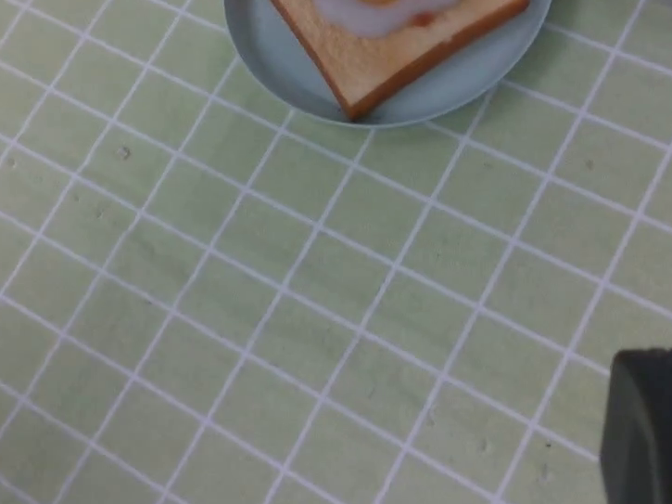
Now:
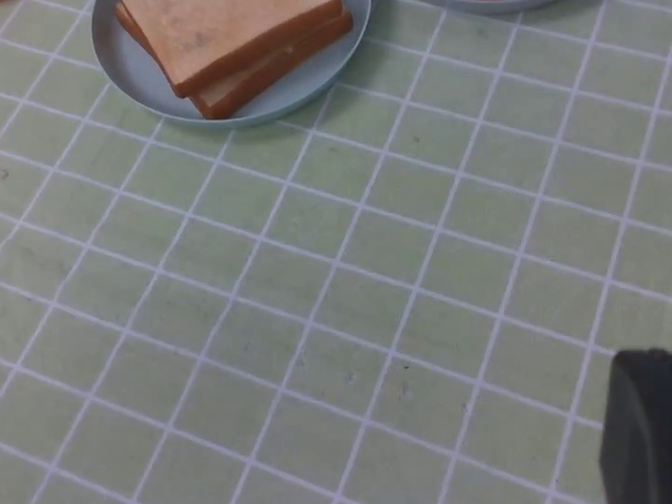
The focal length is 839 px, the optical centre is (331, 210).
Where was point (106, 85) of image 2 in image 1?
[234, 59]
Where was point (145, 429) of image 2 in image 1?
[261, 466]
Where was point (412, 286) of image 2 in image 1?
[565, 349]
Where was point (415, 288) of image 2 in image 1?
[568, 352]
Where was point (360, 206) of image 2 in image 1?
[512, 241]
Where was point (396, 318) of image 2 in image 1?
[542, 386]
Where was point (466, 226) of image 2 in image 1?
[638, 283]
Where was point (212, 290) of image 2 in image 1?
[339, 320]
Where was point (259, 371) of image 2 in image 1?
[383, 424]
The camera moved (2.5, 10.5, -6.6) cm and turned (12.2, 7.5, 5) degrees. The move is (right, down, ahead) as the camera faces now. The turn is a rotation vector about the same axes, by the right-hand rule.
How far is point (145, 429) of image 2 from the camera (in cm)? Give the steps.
Same point in image 1: (261, 466)
Lens distortion: small
With the camera's turn undone = (261, 466) rotated by (-12.2, -7.5, -5) degrees = (170, 697)
Parallax in y = 697 − 429 = 268 px
Pixels from centre = 697 − 210 = 487 px
Depth = (focal length × move down − pixels from centre × move ahead) ÷ parallax = (839 × 10.5 − 487 × (-6.6)) ÷ 268 = (8809.5 − (-3214.2)) ÷ 268 = 12023.7 ÷ 268 = 44.9 cm
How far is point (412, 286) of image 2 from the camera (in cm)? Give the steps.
Same point in image 1: (565, 349)
Lens distortion: small
With the camera's turn undone = (565, 349) rotated by (-12.2, -7.5, -5) degrees = (479, 518)
Parallax in y = 518 − 286 = 232 px
Pixels from centre = 518 − 210 = 308 px
Depth = (focal length × move down − pixels from centre × move ahead) ÷ parallax = (839 × 10.5 − 308 × (-6.6)) ÷ 232 = (8809.5 − (-2032.8)) ÷ 232 = 10842.3 ÷ 232 = 46.7 cm
